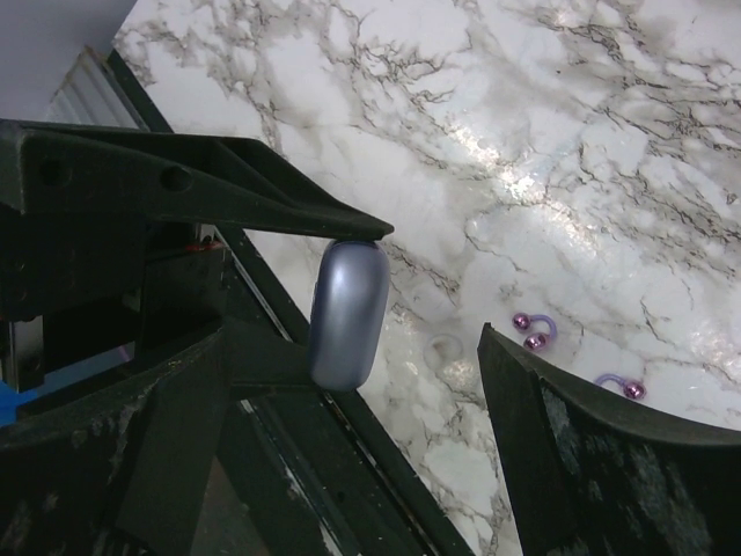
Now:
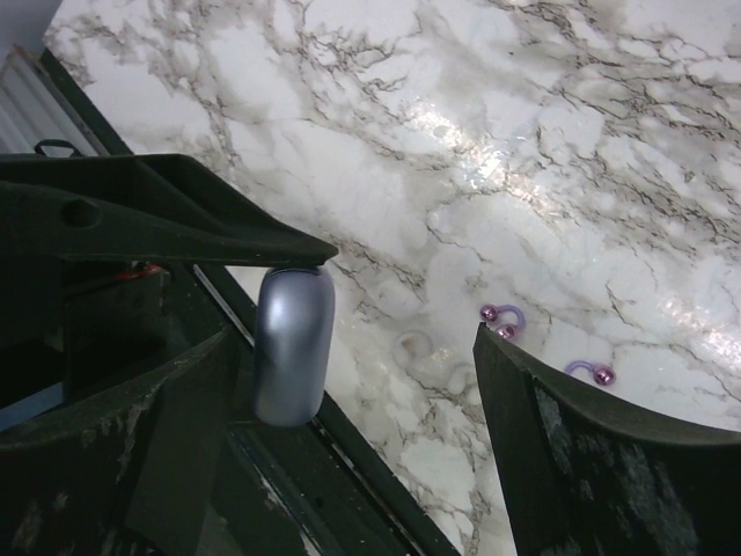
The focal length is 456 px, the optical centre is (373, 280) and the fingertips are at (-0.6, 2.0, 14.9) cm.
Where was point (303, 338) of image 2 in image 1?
[360, 307]
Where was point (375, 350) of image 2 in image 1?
[406, 351]
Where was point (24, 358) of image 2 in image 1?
[101, 319]
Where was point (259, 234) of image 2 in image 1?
[324, 210]
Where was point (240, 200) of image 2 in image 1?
[306, 182]
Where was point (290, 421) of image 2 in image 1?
[341, 386]
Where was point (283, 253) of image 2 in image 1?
[345, 226]
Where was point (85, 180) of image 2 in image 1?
[175, 154]
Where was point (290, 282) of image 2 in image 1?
[351, 253]
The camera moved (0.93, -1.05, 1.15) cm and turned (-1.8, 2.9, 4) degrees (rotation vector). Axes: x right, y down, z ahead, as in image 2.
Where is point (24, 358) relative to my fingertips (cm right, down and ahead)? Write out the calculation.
Same point in image 1: (101, 319)
Lens distortion: small
With the camera's turn undone = (101, 319) rotated by (1.8, -2.9, -4) degrees = (73, 326)
Shift in x = 73 - 24 = 49 px
Pixels from centre = 73 - 373 = -300 px
Depth = (focal length * move right - pixels from centre * move ahead) / shift = (456 * 0.93 - (-300) * 1.15) / 49 = (424.08 - (-345)) / 49 = 769.08 / 49 = 15.7 cm
Right of the camera ≈ -12.2 cm
Down from the camera ≈ 2.7 cm
Offset = (right, down, depth) - fingertips = (-12.2, 2.7, 15.7) - (-0.6, 2.0, 14.9) = (-11.6, 0.7, 0.8) cm
Between the fingers? no
